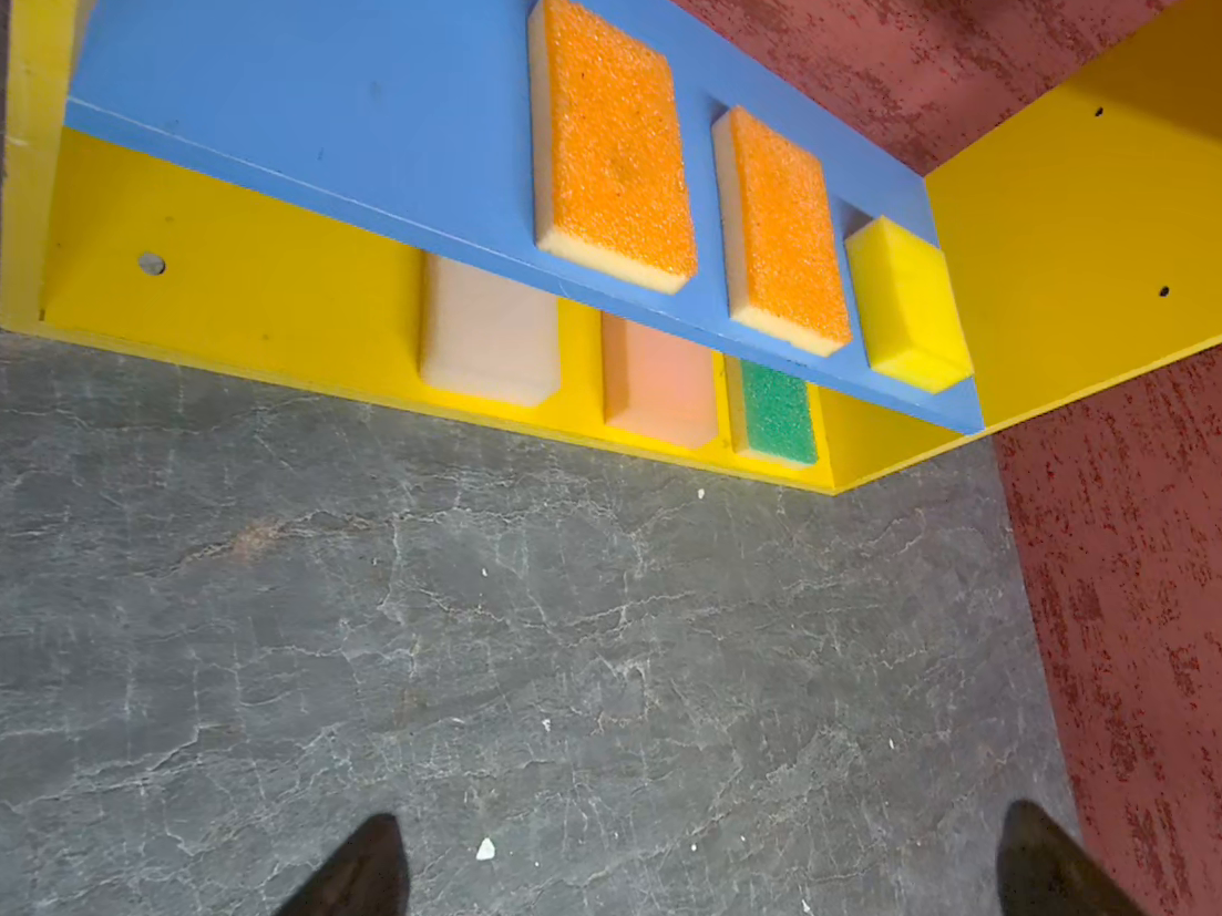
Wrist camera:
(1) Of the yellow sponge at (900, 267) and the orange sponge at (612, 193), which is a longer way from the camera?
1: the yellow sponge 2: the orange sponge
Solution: 1: the yellow sponge
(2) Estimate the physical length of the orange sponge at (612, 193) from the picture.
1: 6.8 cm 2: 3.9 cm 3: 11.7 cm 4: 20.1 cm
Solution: 3: 11.7 cm
